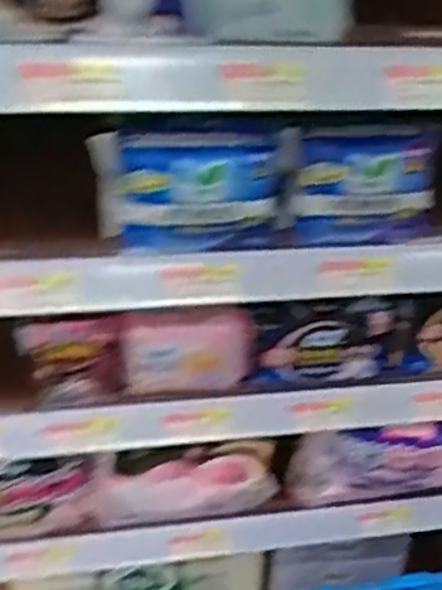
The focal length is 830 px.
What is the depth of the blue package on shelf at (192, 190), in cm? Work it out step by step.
Edges: (88, 153), (299, 151)
Real size ~ 16.4 cm
Size in the image = sqrt((299 - 88)**2 + (153 - 151)**2) = 211 px
Distance from the camera = focal length * real size / size in the image = 830 * 16.4 / 211 = 64.5 cm
